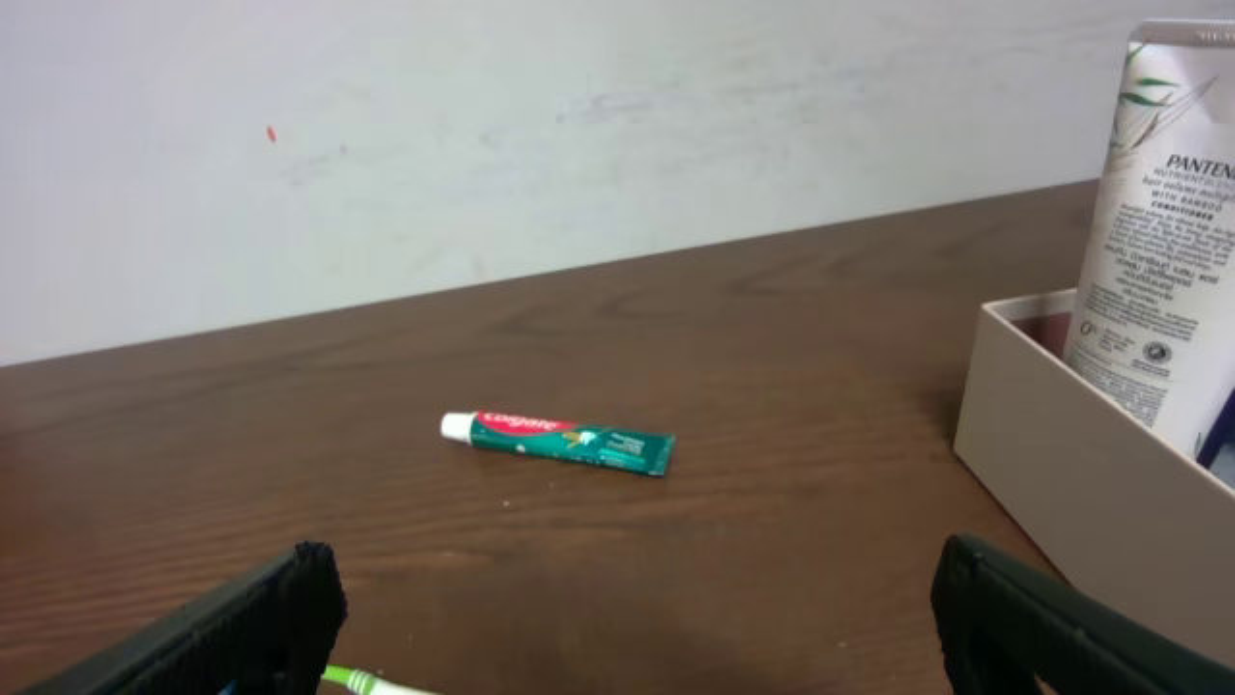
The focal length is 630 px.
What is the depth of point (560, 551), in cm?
32.3
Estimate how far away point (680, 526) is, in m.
0.33
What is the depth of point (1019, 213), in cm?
60.7
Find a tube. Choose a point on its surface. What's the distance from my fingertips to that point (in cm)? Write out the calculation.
Where the fingertips would meet: at (616, 571), depth ≈ 9.5 cm
Tube: at (624, 450), depth ≈ 36.5 cm
Forward = object depth - fingertip depth = 36.5 - 9.5 = 27.0 cm
Right of the fingertips ≈ 0.2 cm
Down from the fingertips ≈ 2.5 cm
Straight-line distance = √(forward² + right² + down²) = √(27.0² + 0.2² + 2.5²) = 27.1 cm
